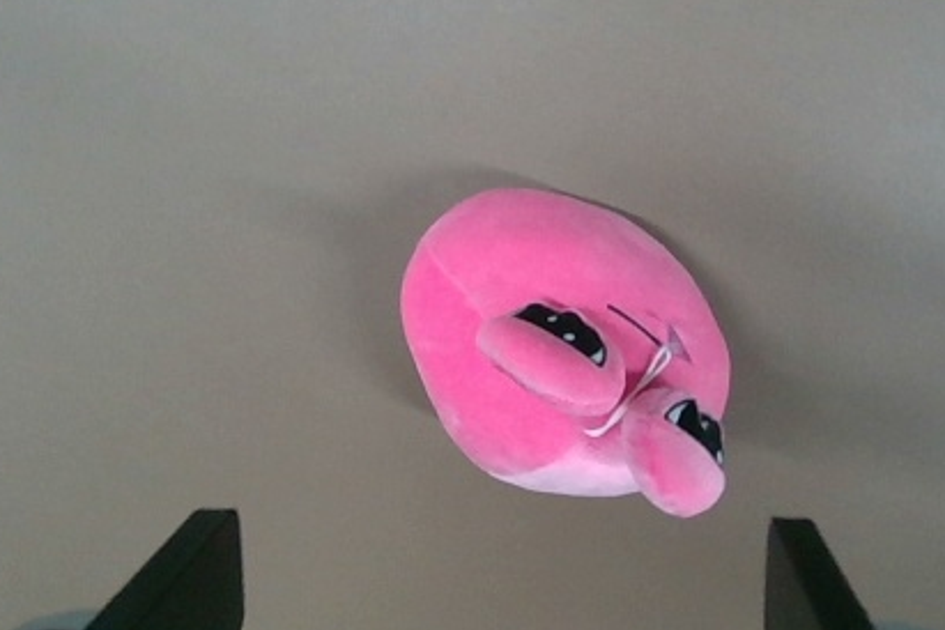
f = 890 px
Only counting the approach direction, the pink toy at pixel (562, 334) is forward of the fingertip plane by two hundred six millimetres.
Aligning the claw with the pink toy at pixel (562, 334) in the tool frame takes eleven millimetres to the right and three millimetres up.
